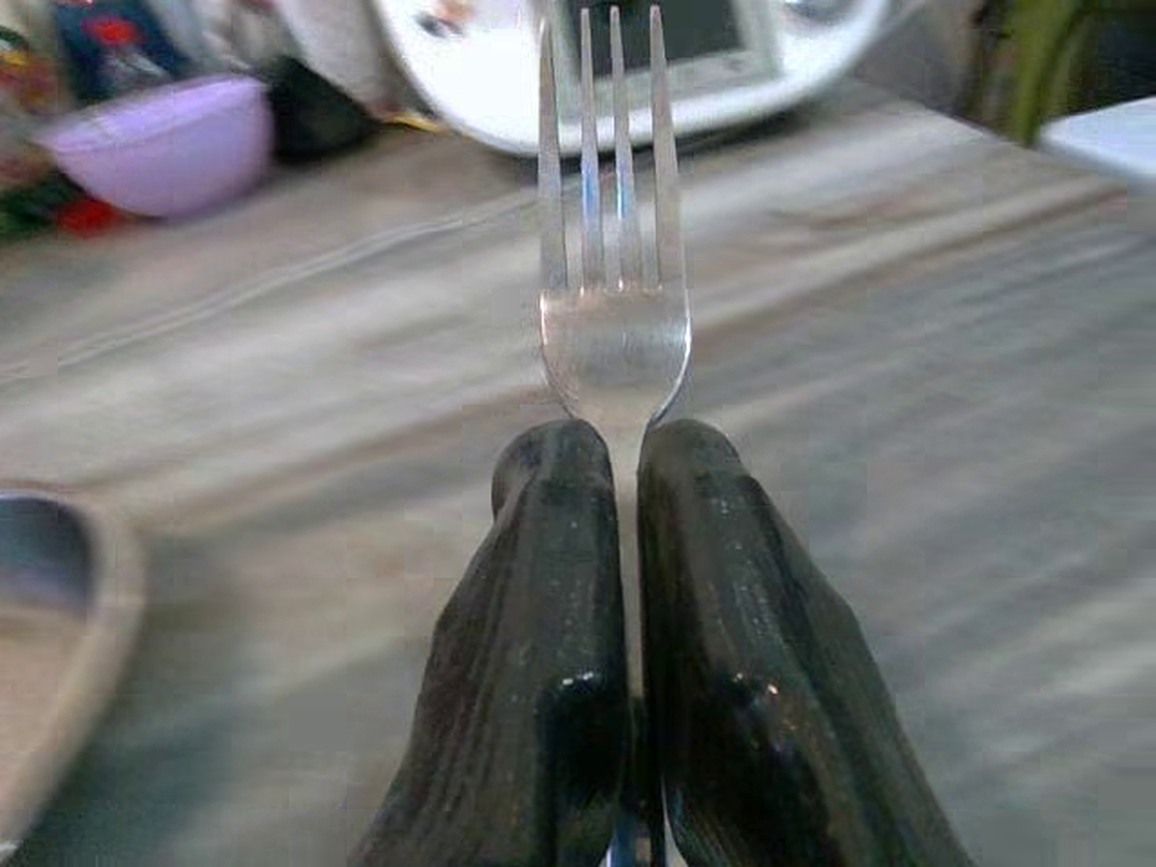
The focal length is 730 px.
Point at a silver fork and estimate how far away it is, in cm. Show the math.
Pixel: (616, 320)
Endpoints: (547, 363), (689, 352)
Size in the image = √((689 - 547)² + (363 - 352)²) = 142 px
Actual size ≈ 2.4 cm
Distance = focal length · actual size / size in the image = 730 · 2.4 / 142 = 12.3 cm
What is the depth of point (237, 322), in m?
0.34
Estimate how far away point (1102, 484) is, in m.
0.16
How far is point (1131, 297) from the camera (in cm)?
21.1
